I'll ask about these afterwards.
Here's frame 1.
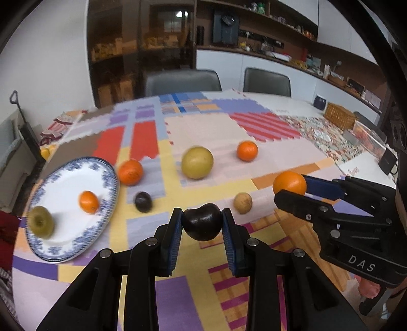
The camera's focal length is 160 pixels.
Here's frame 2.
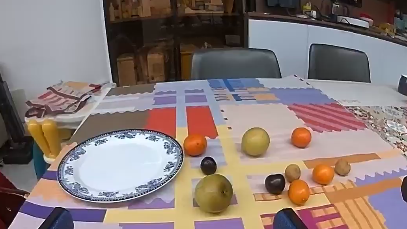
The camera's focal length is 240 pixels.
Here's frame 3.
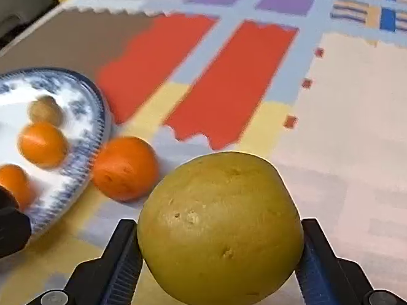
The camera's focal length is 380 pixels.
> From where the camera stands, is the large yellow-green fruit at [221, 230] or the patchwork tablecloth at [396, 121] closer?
The large yellow-green fruit.
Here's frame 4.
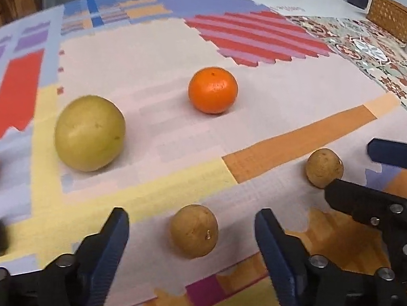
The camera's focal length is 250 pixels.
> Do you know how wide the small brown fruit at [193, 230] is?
1.0 inches.
